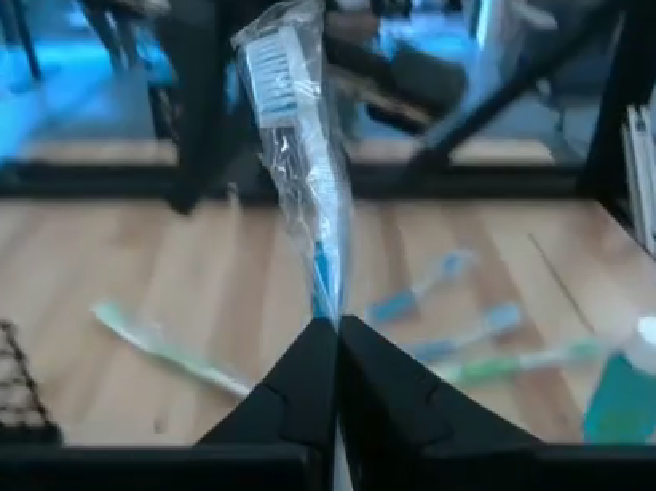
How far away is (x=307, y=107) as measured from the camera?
132mm

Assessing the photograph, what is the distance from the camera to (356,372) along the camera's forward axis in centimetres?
8.5

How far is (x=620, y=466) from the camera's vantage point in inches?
1.45

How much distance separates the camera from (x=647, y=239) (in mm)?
523

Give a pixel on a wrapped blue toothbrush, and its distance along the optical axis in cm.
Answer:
[304, 157], 12.8 cm

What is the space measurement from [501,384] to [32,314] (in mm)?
380

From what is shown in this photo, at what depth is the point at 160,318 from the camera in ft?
1.396

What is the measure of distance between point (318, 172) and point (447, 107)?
0.336 ft

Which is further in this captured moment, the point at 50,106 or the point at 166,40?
the point at 50,106

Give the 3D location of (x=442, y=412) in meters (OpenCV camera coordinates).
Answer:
(0.014, 0.021, 0.067)

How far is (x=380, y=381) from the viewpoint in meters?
0.075

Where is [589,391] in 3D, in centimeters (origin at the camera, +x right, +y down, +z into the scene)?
(18.0, 10.1, 36.9)

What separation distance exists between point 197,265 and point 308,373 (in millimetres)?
431

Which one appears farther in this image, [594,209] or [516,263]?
[594,209]

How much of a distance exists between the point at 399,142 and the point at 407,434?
719 millimetres

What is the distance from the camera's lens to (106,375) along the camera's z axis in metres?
0.370

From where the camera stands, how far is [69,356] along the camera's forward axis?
0.385 metres

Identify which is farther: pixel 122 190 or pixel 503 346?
pixel 122 190
